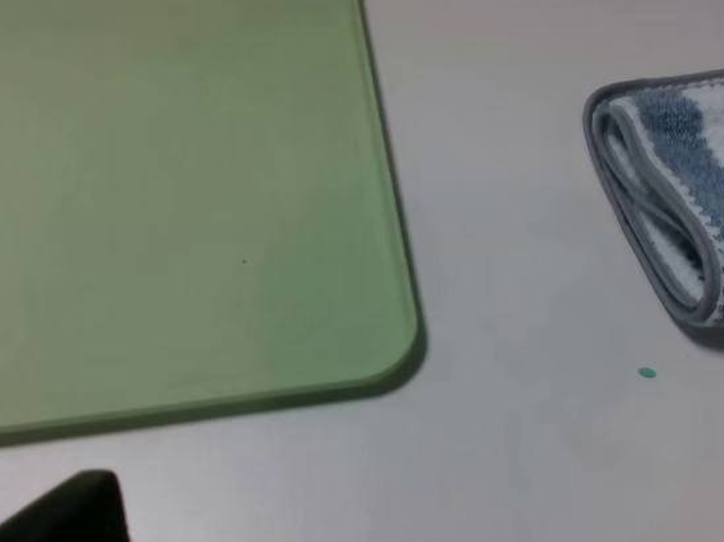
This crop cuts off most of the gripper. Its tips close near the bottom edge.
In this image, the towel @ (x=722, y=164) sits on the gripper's right.
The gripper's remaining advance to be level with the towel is 33.5 cm.
